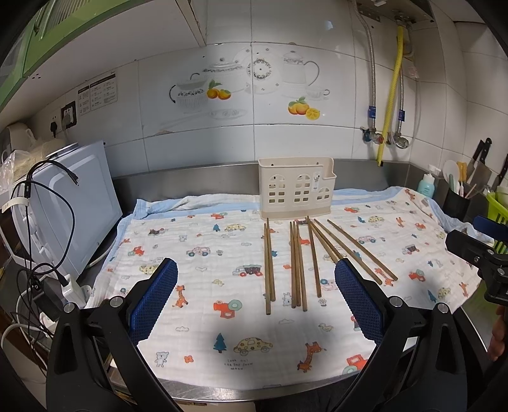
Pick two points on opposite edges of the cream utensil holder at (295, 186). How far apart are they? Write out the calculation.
Physical size ≈ 15.5 cm
Opposite edges: (296, 157), (298, 217)
Size in pixels = √((298 - 296)² + (217 - 157)²) = 60 px
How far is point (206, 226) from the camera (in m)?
0.47
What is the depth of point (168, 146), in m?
0.51
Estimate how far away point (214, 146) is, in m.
0.53
